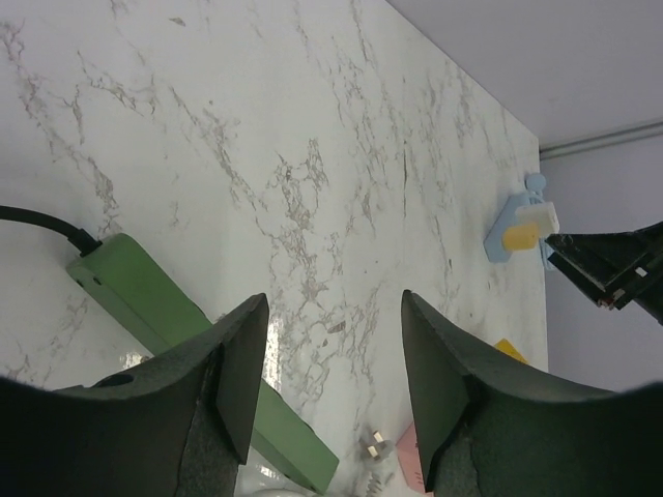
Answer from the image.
> Please report the distance between the lens and pixel (53, 366). [inches]
9.2 in
> Pixel (116, 21) — depth, in inches?
10.7 in
> Length of the straight line joining pixel (473, 466) and pixel (563, 206), in inches?
38.7 in
> Distance of pixel (473, 466) from the lens, in inches?
2.7 in
> Which is the more distant of pixel (563, 206) and pixel (97, 274)?
Pixel (563, 206)
> How much distance lies between pixel (116, 21) and pixel (53, 366), point to point, in inches?
8.9 in
> How far away from the viewer does pixel (293, 120) sit, in inches?
15.0 in
